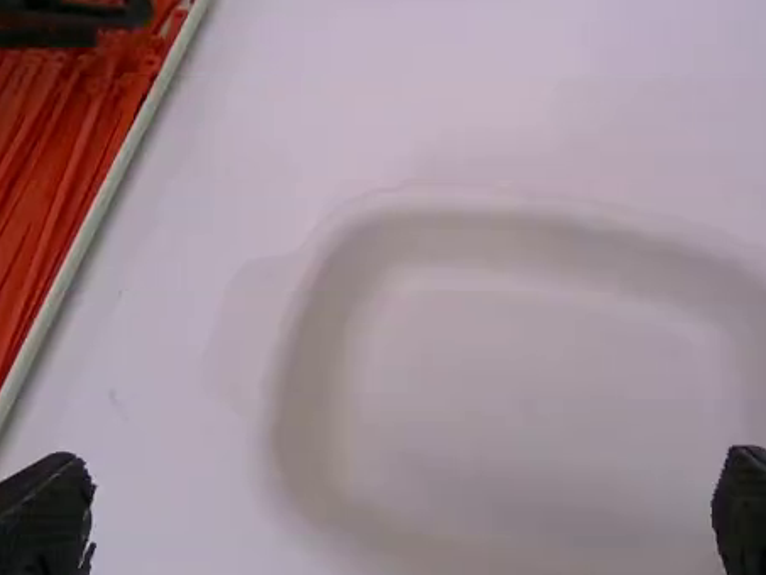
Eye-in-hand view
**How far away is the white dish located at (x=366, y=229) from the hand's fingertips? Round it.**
roughly 18 centimeters

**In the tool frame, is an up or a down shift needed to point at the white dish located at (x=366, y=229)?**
down

